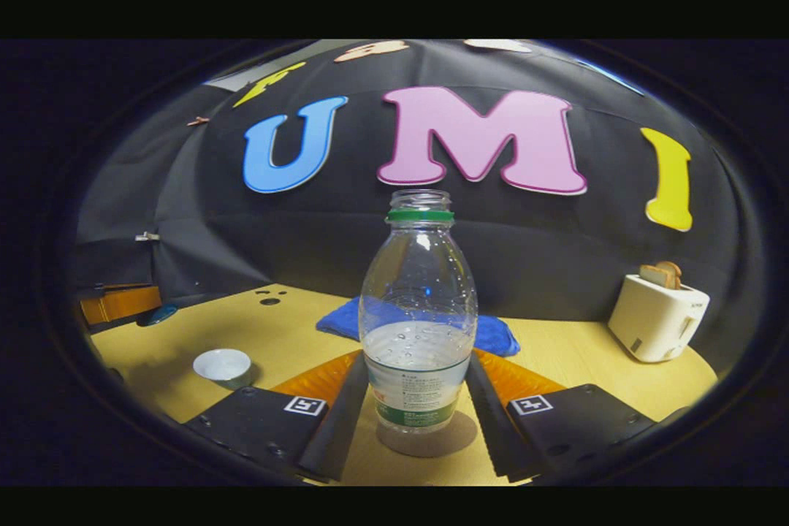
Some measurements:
true width of the bottle seen at (417,309): 2.3 inches
distance from the bottle seen at (417,309) to the blue cloth seen at (494,340): 11.7 inches
